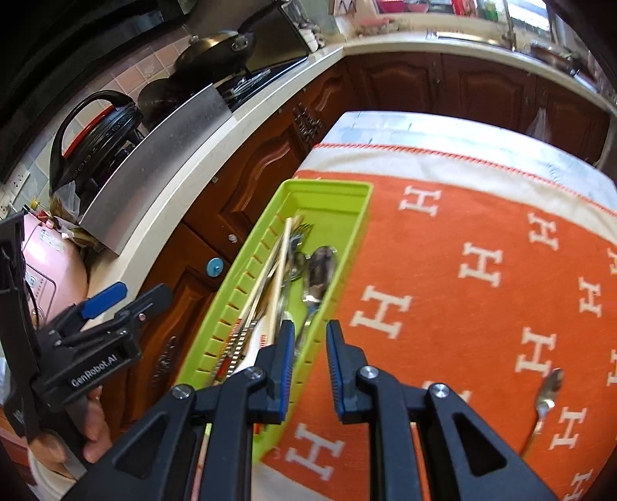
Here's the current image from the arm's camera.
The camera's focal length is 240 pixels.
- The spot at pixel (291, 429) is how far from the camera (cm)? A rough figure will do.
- Maybe 18 cm.
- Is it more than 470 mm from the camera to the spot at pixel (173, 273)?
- nope
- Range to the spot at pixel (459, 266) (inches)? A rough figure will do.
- Depth: 8 in.
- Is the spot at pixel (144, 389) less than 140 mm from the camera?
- nope
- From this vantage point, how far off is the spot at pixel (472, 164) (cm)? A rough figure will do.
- It's about 26 cm away.
